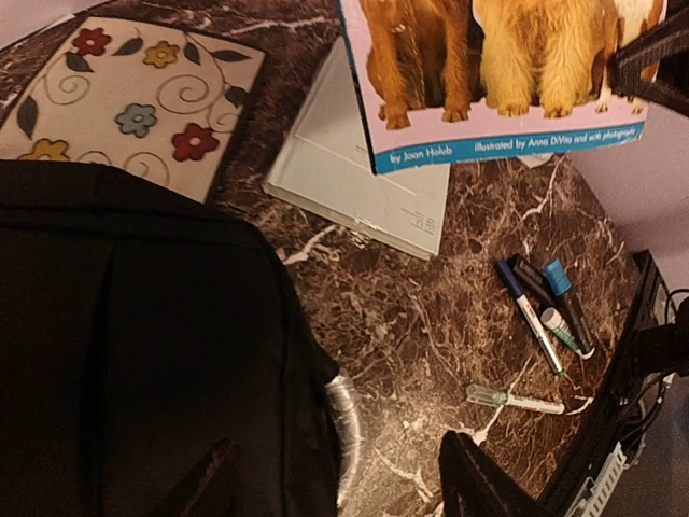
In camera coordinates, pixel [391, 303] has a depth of 0.292 metres.
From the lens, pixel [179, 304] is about 0.187 metres away.
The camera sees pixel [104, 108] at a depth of 0.252 metres.
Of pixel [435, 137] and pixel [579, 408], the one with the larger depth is pixel [579, 408].
